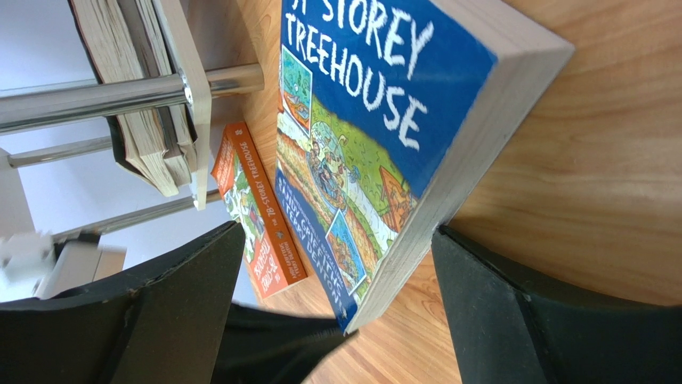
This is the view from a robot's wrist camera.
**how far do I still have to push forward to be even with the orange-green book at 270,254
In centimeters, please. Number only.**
10.4

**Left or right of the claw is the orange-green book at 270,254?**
left

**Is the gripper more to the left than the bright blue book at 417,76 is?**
yes

